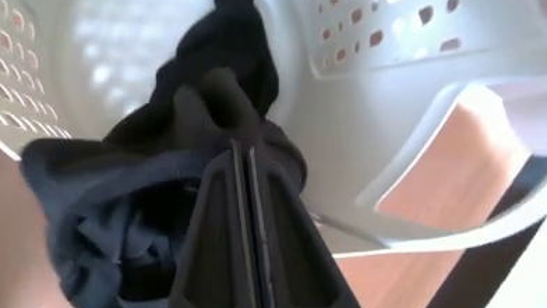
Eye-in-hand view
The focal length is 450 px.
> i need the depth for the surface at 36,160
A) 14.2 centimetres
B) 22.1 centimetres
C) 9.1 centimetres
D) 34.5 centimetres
B) 22.1 centimetres
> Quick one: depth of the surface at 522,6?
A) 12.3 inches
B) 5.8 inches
A) 12.3 inches
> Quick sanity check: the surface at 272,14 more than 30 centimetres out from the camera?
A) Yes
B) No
A) Yes
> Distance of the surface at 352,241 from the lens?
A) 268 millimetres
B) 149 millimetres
A) 268 millimetres
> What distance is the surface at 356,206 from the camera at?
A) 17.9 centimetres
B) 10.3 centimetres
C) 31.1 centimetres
C) 31.1 centimetres
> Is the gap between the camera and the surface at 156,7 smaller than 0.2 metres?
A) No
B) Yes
A) No
